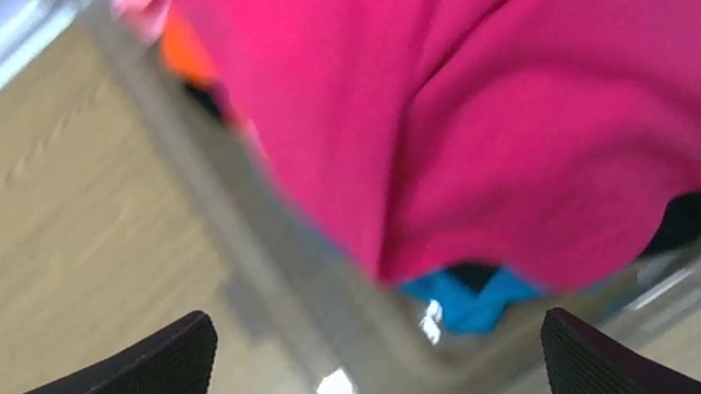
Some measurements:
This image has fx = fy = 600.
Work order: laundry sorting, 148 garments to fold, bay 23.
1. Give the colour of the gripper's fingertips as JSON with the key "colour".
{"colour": "black"}
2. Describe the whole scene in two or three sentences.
A clear or greyish plastic container sits on a light wood-look surface, holding a heap of fabric. A large bright pink cloth lies on top, with bits of blue, black and orange showing around it. Two dark gripper fingertips are visible at the bottom of the blurry image.
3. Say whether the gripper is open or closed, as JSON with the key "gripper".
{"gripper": "open"}
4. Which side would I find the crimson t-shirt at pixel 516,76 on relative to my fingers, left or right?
Right
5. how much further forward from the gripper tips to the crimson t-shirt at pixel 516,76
7.7cm
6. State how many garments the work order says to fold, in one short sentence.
The work order says to fold 148 garments.
